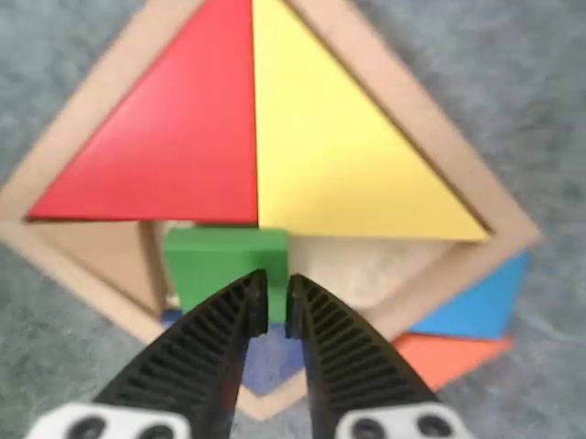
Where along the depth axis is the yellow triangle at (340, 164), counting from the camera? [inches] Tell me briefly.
About 4.6in from the camera.

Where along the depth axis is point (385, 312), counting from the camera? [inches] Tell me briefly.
About 5.6in from the camera.

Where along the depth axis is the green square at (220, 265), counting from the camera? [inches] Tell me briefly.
About 4.8in from the camera.

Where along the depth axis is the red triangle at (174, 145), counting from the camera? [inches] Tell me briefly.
About 4.5in from the camera.

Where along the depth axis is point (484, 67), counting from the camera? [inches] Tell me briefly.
About 4.5in from the camera.

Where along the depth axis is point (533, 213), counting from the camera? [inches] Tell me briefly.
About 5.1in from the camera.

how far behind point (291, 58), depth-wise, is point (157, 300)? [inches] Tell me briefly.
Approximately 1.4in.

